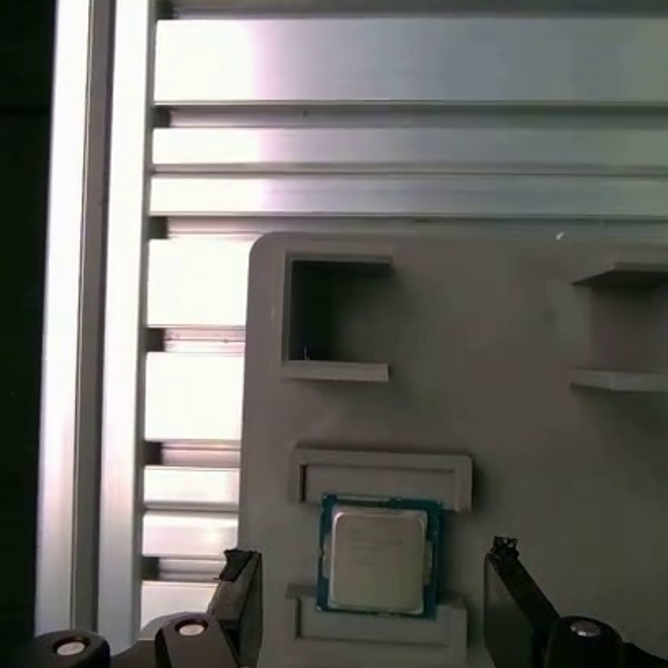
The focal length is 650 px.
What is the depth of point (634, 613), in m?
0.212
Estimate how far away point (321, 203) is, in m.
0.228
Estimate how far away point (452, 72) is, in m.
0.227
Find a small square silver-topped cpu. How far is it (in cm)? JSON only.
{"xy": [379, 544], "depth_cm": 20.1}
